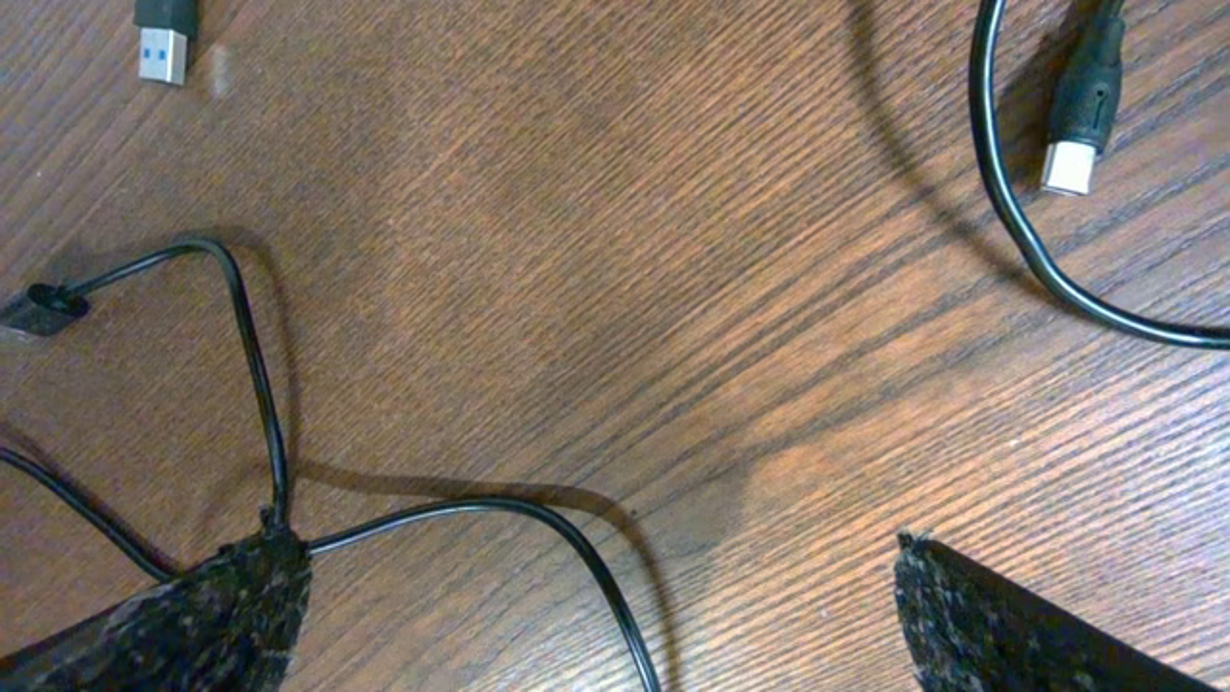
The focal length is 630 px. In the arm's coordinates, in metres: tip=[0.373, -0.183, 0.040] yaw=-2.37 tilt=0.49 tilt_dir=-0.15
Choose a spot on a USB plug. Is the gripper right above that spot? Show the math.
USB plug: at (166, 41)
Where the gripper would land: (673, 486)
Offset right in the image ≈ -0.134 m
Offset up in the image ≈ 0.106 m
Image right, in the arm's axes = (cos(yaw), sin(yaw)) = (cos(-2.37), sin(-2.37)) = (-0.717, -0.697)
Image up, in the arm's axes = (-sin(yaw), cos(yaw)) = (0.697, -0.717)
Move = offset right × image right + offset up × image up = -0.134 × (-0.717, -0.697) + 0.106 × (0.697, -0.717) = (0.170, 0.017) m
Target = tip + move = (0.373, -0.183) + (0.170, 0.017) = (0.543, -0.166) m
Distance to move = √(0.170² + 0.017²) = 0.171 m
Lined up (within 0.02 m)? 0.171 ≥ 0.02, so no
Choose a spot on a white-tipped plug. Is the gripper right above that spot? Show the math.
White-tipped plug: at (1077, 152)
Where the gripper would land: (673, 486)
Offset right in the image ≈ 0.070 m
Offset up in the image ≈ 0.067 m
Image right, in the arm's axes = (cos(yaw), sin(yaw)) = (cos(-2.37), sin(-2.37)) = (-0.717, -0.697)
Image up, in the arm's axes = (-sin(yaw), cos(yaw)) = (0.697, -0.717)
Move = offset right × image right + offset up × image up = 0.070 × (-0.717, -0.697) + 0.067 × (0.697, -0.717) = (-0.003, -0.097) m
Target = tip + move = (0.373, -0.183) + (-0.003, -0.097) = (0.370, -0.280) m
Distance to move = √((-0.003)² + (-0.097)²) = 0.097 m
Lined up (within 0.02 m)? 0.097 ≥ 0.02, so no
